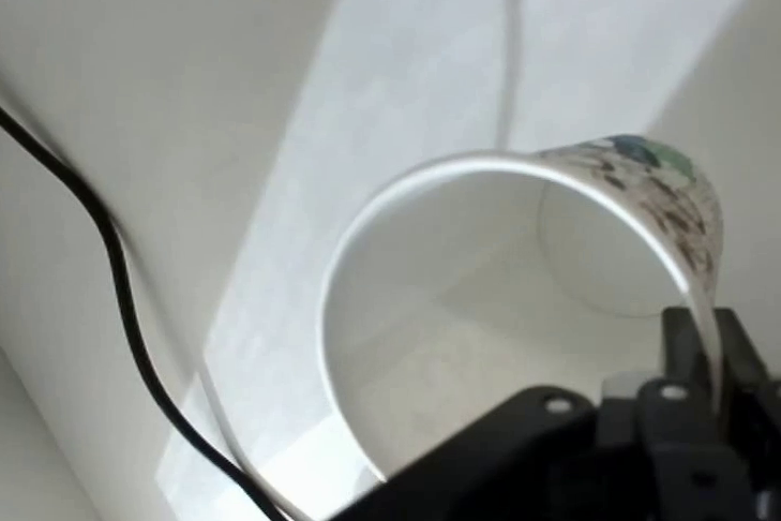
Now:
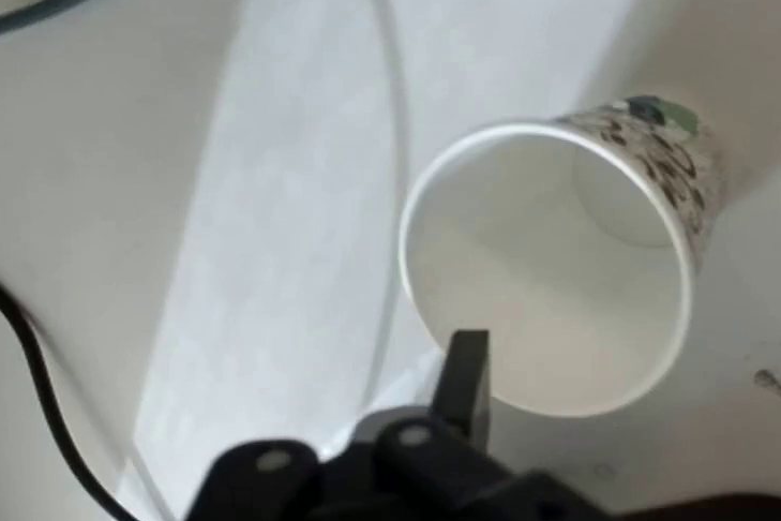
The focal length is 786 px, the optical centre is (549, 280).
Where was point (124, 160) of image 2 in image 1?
[227, 75]
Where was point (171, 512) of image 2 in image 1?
[232, 430]
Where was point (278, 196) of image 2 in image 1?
[376, 126]
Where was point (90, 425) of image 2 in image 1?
[162, 334]
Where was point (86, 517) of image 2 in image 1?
[149, 424]
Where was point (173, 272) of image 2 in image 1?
[261, 192]
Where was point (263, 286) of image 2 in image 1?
[349, 216]
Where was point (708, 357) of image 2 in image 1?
out of view
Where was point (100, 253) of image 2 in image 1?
[191, 166]
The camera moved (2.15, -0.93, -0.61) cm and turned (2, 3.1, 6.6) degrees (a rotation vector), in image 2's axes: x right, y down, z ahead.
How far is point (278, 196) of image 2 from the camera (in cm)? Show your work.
Same point in image 1: (376, 126)
Lens distortion: small
Without the rotation = (376, 126) rotated by (-2, -3.1, -6.6) degrees = (317, 176)
Shift in x = 317 - 278 = 39 px
Pixels from centre = 317 - 549 = -232 px
Depth = (focal length × move right - pixels from centre × move ahead) / shift = (786 × 2.15 - (-232) × (-0.61)) / 39 = (1689.9 - 141.52) / 39 = 1548.38 / 39 = 39.7 cm
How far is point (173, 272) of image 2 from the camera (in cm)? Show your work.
Same point in image 1: (261, 192)
Lens distortion: small
Without the rotation = (261, 192) rotated by (-2, -3.1, -6.6) degrees = (206, 255)
Shift in x = 206 - 173 = 33 px
Pixels from centre = 206 - 549 = -343 px
Depth = (focal length × move right - pixels from centre × move ahead) / shift = (786 × 2.15 - (-343) × (-0.61)) / 33 = (1689.9 - 209.23) / 33 = 1480.67 / 33 = 44.9 cm
